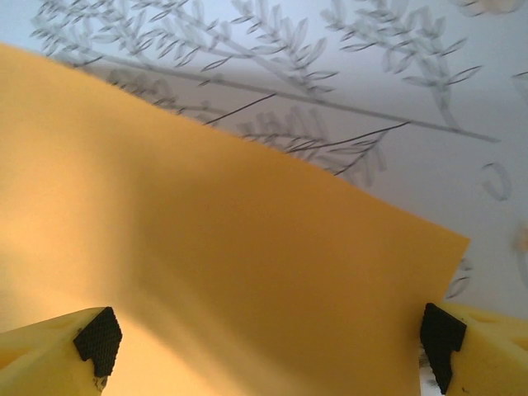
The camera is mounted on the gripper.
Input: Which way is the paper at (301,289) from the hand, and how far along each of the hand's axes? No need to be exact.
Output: right by 1 cm, up by 0 cm and forward by 1 cm
